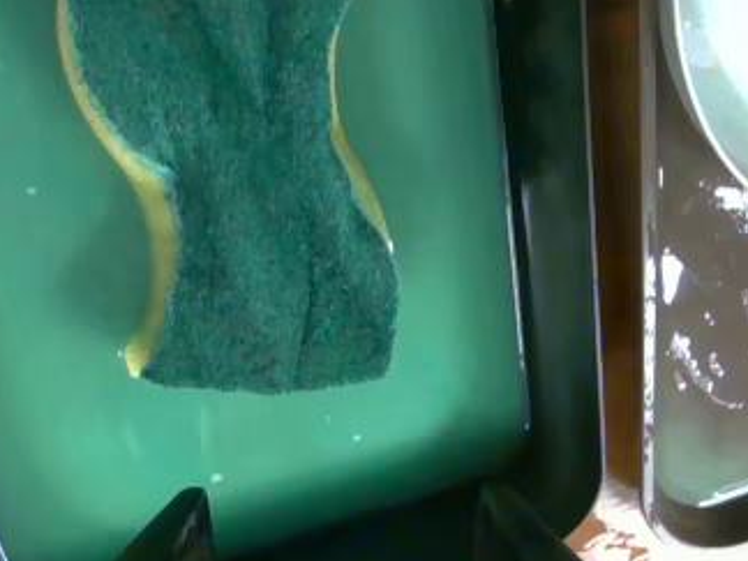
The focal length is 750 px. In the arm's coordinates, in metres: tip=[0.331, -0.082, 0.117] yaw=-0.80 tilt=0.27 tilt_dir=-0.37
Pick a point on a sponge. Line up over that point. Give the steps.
Sponge: at (234, 146)
Going straight down, the gripper lands at: (249, 265)
Gap right in the picture ~ -0.003 m
Gap up in the picture ~ 0.029 m
Picture right, in the arm's axes = (cos(yaw), sin(yaw)) = (cos(-0.80), sin(-0.80)) = (0.697, -0.717)
Picture up, in the arm's axes = (-sin(yaw), cos(yaw)) = (0.717, 0.697)
Move = gap right * picture right + gap up * picture up = -0.003 * (0.697, -0.717) + 0.029 * (0.717, 0.697) = (0.019, 0.022) m
Target = tip + move = (0.331, -0.082) + (0.019, 0.022) = (0.350, -0.060) m
Distance to move = sqrt(0.019**2 + 0.022**2) = 0.029 m
Already lined up (within 0.02 m)? 0.029 >= 0.02, so no
